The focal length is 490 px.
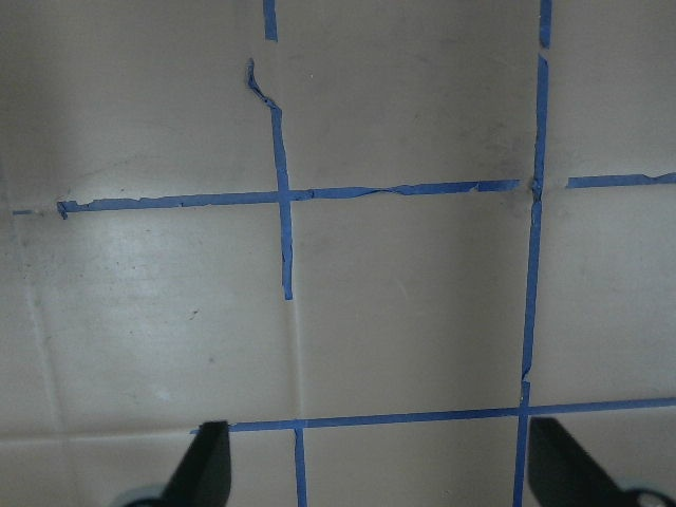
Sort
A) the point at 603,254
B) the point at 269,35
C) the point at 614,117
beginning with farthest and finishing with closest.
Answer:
the point at 603,254 → the point at 614,117 → the point at 269,35

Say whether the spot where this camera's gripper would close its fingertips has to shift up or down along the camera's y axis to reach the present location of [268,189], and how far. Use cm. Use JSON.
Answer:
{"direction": "up", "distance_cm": 11.6}

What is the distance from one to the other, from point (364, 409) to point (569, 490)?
1.333 ft

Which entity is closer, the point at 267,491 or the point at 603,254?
the point at 603,254

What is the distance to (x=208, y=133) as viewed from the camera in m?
0.437

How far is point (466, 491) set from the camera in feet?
1.770

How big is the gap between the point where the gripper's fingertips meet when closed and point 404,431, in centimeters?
38.5

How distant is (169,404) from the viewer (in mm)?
500

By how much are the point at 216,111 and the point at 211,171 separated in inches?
2.10

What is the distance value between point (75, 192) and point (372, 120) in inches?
10.96

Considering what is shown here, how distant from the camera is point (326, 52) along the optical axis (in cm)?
42.4

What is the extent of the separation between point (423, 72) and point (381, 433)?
0.363m

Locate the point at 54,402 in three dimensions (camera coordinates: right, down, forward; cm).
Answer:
(-29.6, 15.6, 49.6)

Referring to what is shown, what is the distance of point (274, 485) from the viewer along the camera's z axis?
52.9 cm

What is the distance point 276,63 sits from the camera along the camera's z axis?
0.424 m

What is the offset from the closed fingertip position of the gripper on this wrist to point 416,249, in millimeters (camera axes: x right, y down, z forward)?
(59, -60, 310)

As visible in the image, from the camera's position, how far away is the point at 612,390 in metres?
0.515

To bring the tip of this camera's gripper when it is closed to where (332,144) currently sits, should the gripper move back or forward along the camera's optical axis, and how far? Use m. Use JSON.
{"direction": "forward", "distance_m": 0.284}

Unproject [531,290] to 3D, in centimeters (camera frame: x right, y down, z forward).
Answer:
(18.6, 4.0, 48.5)

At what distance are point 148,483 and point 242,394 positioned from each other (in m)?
0.149

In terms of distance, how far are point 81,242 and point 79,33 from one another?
184 millimetres

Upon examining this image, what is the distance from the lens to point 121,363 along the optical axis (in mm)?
488

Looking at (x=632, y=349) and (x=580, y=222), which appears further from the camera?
(x=632, y=349)

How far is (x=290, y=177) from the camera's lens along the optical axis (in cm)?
44.9

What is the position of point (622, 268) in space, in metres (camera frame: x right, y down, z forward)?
(0.276, 0.018, 0.482)

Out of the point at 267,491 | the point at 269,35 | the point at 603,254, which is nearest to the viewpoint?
the point at 269,35

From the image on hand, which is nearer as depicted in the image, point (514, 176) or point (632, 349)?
point (514, 176)
